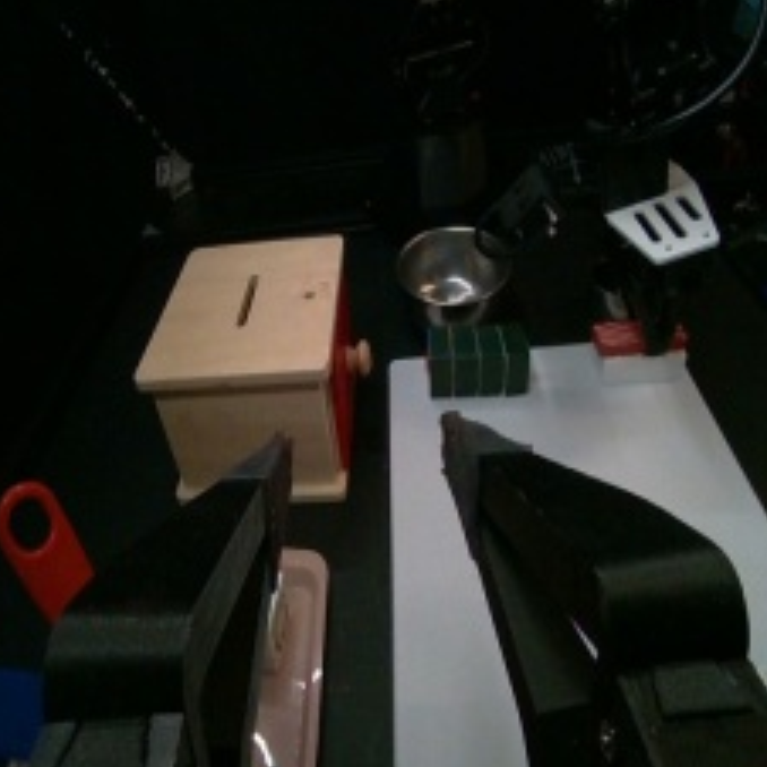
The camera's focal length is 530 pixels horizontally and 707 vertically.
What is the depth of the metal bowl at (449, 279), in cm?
59.8
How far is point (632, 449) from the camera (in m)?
0.451
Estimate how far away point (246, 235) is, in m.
0.775
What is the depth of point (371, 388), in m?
0.540
